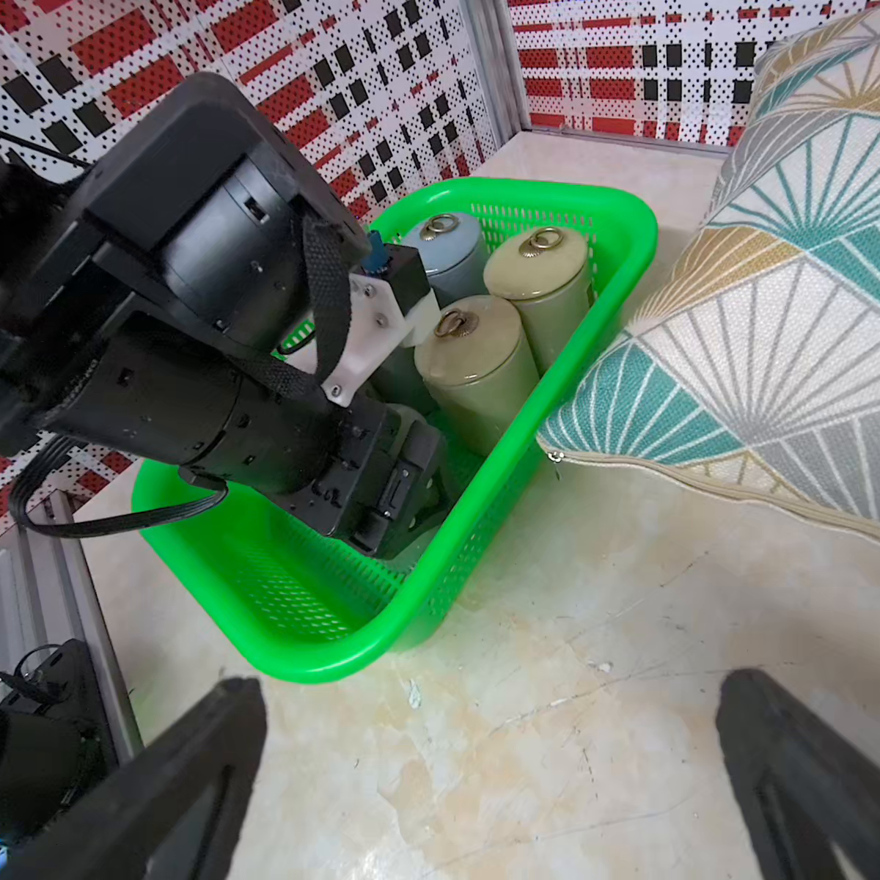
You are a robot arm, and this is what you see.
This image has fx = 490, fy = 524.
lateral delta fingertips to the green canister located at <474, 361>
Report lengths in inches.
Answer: left: 0.3in
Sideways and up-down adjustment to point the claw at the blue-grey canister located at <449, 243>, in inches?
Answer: left: 1.2in, up: 1.5in
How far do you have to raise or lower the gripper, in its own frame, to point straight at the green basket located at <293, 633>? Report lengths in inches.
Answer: down: 4.7in
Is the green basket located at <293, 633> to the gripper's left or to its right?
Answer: left
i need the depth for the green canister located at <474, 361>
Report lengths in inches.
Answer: ~12.7in
